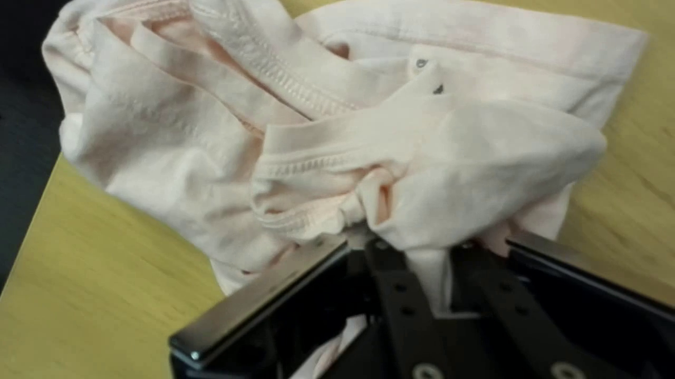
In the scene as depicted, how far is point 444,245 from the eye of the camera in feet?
0.403

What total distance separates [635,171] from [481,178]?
0.373 ft

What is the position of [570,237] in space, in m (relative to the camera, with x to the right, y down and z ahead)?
(0.117, 0.023, 0.195)

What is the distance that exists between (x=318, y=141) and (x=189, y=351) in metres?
0.090

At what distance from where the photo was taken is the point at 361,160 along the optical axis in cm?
14.6

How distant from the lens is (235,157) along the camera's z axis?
155mm

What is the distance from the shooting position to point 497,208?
0.123 metres

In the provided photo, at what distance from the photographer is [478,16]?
0.508 feet

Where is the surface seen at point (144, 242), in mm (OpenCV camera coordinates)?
(-107, 29, 214)

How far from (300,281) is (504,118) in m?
0.083

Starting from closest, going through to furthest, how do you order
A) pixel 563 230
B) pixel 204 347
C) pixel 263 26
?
pixel 204 347 → pixel 263 26 → pixel 563 230

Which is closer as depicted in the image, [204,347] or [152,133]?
[204,347]

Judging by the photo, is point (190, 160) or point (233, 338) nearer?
point (233, 338)

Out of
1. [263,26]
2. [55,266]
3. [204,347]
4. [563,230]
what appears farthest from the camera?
[55,266]

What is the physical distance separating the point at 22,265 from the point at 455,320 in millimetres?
248

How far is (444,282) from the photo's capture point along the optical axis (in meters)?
0.123

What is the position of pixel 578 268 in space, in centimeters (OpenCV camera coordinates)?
(6.7, 2.2, 10.7)

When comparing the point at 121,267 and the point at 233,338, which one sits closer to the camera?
the point at 233,338

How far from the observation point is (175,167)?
158mm

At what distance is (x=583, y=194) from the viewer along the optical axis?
18.8 cm

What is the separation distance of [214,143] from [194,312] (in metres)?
0.119

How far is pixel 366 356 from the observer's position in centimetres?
8.2

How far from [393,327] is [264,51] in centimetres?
11.8
